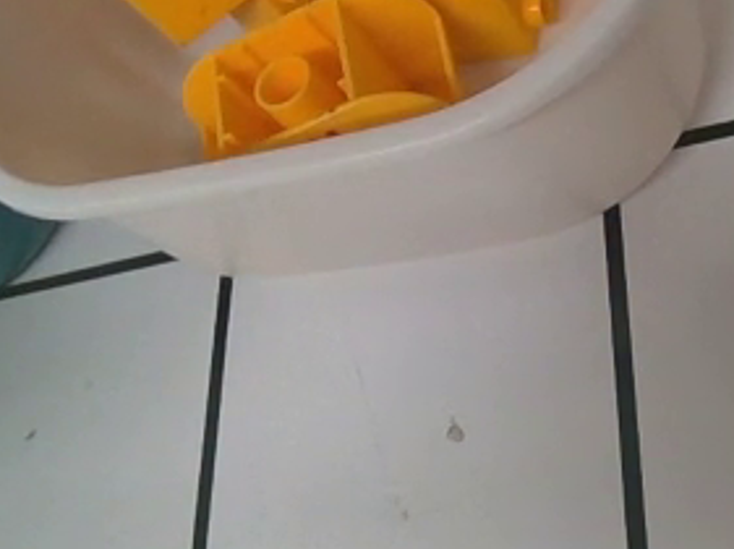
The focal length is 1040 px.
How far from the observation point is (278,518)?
22.9 cm

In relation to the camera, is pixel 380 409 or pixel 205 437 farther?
pixel 205 437

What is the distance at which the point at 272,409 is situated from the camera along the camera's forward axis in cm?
24.2

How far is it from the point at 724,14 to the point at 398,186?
9.2 cm

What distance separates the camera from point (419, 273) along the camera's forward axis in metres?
0.24

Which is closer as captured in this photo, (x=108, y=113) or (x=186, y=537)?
(x=186, y=537)

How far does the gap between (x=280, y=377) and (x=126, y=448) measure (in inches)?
1.73

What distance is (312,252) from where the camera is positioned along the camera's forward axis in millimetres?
232

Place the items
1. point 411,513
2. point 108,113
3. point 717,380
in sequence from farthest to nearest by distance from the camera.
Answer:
point 108,113
point 411,513
point 717,380

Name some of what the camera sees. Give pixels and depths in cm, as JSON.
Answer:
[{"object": "white tub", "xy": [335, 205], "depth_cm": 20.1}]

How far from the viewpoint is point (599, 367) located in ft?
0.68

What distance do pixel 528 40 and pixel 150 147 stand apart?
10.3 centimetres

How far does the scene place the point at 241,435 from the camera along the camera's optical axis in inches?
9.57

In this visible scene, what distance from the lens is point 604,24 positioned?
158mm

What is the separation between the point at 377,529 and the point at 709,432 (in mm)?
72

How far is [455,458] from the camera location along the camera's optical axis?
0.21 meters

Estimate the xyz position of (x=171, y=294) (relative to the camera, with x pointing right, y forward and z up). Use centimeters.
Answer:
(-4.9, 27.2, -0.5)

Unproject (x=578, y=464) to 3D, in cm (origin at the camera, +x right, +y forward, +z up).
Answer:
(4.2, 20.0, -3.7)
